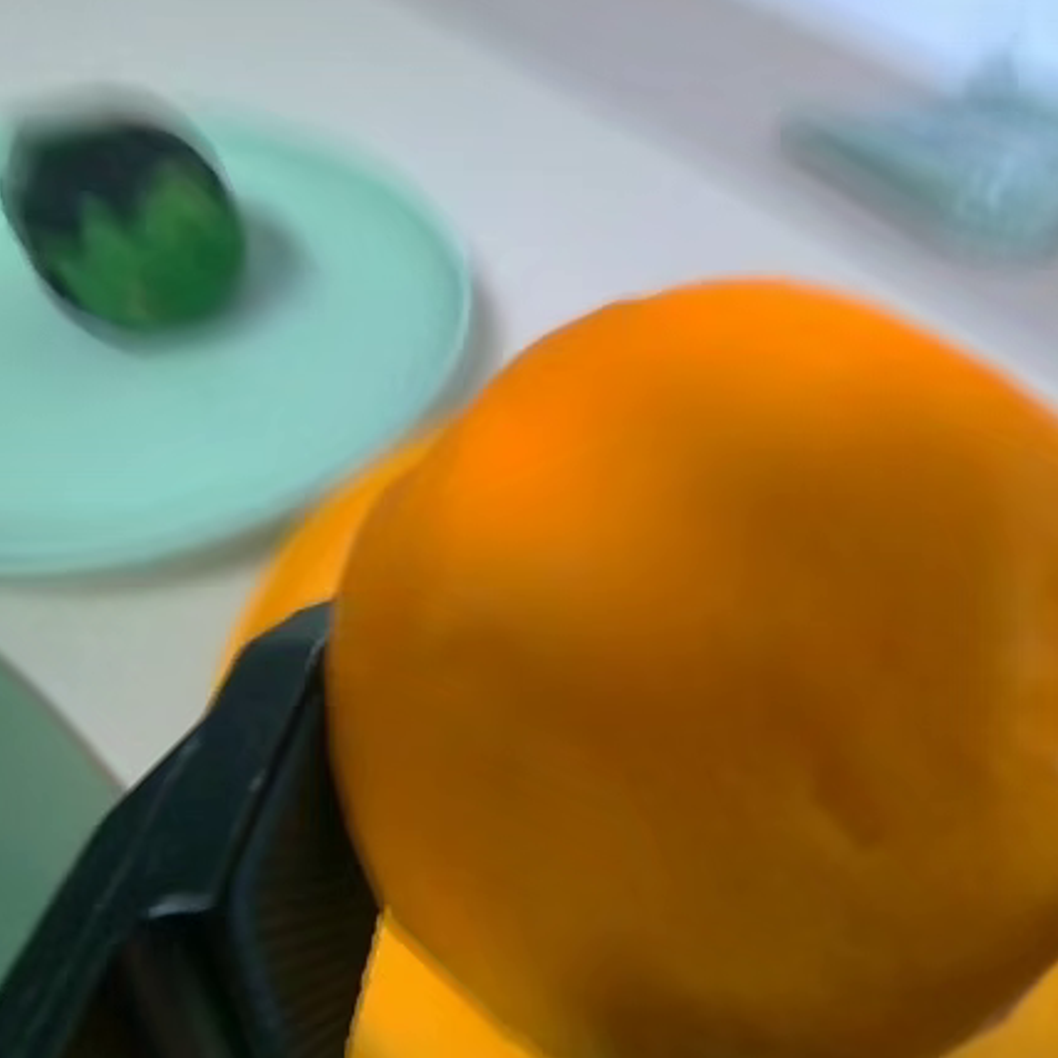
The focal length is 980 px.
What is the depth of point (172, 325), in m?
0.28
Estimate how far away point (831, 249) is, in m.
0.36
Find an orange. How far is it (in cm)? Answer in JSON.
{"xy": [744, 682], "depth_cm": 6.0}
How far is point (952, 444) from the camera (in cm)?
6.5
